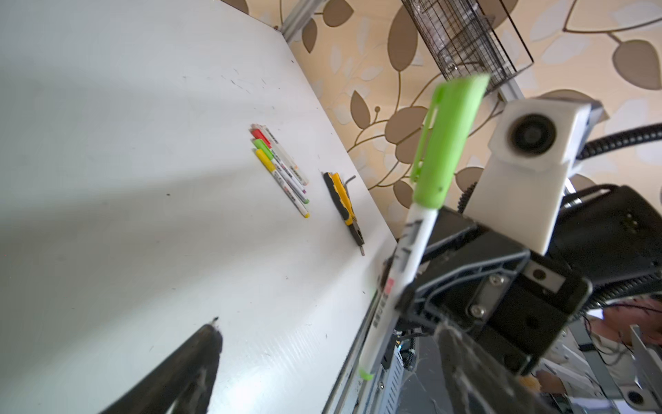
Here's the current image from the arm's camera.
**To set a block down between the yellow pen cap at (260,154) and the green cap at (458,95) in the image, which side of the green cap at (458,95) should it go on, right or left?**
left

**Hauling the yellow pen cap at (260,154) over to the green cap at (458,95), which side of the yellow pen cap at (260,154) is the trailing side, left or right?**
left

